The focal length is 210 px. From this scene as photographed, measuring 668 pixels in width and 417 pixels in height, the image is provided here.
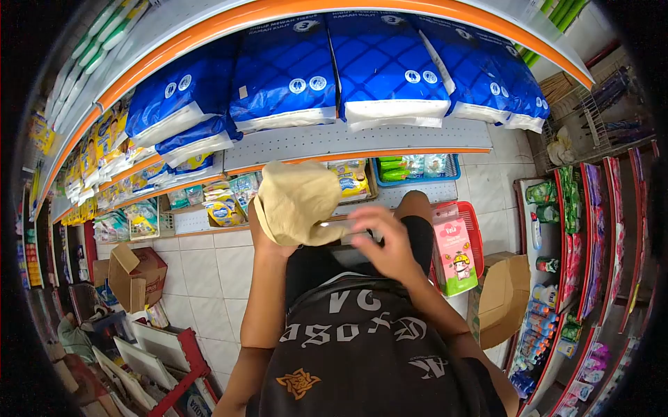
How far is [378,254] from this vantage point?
1.030ft

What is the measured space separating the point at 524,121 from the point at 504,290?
1275 mm

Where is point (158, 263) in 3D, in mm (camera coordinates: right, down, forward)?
(-1177, 354, 992)

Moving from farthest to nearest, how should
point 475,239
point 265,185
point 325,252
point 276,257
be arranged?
point 475,239
point 325,252
point 276,257
point 265,185

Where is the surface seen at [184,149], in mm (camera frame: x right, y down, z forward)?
(-259, -101, 280)

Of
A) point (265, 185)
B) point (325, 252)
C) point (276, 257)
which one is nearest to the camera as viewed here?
point (265, 185)

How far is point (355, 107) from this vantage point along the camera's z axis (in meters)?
0.257

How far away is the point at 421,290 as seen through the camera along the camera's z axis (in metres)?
0.335

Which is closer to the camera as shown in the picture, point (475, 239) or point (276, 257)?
point (276, 257)

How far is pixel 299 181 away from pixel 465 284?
82.7 cm

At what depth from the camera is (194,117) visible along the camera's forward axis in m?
0.211

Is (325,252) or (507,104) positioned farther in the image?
(325,252)

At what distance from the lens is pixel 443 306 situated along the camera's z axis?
345mm

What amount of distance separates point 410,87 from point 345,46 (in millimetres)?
117

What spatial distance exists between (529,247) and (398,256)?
1360 millimetres

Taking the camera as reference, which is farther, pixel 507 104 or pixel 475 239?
pixel 475 239

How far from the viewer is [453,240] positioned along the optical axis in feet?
2.521

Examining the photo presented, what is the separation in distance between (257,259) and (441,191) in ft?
2.847

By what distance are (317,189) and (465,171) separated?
1.147m

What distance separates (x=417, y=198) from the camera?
28.92 inches

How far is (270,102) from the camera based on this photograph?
0.261m

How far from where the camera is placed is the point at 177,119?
20.1 centimetres

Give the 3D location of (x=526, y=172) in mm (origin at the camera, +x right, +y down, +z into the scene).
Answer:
(1389, -276, 1102)
